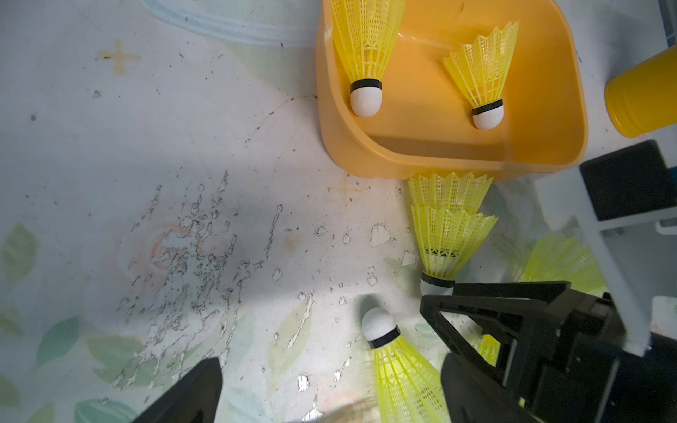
[request] To make more packing room between the gripper and the neon yellow-green shuttlecock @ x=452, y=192, which direction should the neon yellow-green shuttlecock be pushed, as seen from the camera, left or right?
[reply] right
[request] If the neon yellow-green shuttlecock gets towed away from the middle of the image, which side goes first, right or left?
[reply] right
